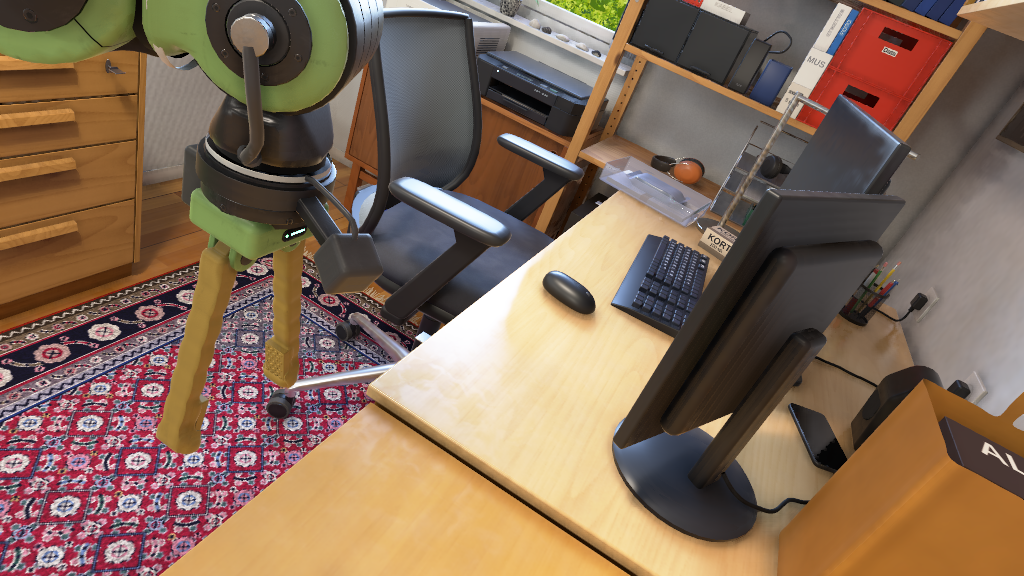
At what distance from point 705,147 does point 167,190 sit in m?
2.08

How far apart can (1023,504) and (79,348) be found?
74.65 inches

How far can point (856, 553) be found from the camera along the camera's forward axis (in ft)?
1.97

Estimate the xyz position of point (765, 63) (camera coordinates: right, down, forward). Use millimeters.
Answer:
(897, -795, 2121)

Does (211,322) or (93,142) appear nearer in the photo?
(211,322)

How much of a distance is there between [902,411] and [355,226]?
2.143 feet

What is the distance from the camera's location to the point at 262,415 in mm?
1596

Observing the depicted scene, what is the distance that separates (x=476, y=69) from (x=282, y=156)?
4.416 feet

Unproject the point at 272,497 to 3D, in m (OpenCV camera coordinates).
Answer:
(-0.244, 0.214, 0.611)

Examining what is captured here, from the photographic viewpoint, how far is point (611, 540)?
0.70m

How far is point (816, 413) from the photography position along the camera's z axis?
108.2cm

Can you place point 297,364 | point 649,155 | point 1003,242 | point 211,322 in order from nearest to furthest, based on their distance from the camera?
point 211,322 < point 297,364 < point 1003,242 < point 649,155

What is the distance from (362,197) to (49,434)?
2.895 ft

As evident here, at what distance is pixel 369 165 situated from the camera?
2483 mm

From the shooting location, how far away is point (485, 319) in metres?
0.98

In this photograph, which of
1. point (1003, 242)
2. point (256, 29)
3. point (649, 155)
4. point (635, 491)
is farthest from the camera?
point (649, 155)

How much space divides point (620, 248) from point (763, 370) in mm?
717

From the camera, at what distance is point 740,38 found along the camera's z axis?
68.29 inches

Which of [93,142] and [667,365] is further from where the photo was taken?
[93,142]

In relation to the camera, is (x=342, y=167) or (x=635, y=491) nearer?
(x=635, y=491)

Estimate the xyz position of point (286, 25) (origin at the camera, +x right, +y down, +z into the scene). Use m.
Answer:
(-0.093, -0.108, 0.246)

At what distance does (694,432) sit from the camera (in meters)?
0.89

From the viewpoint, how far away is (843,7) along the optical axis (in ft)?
5.26
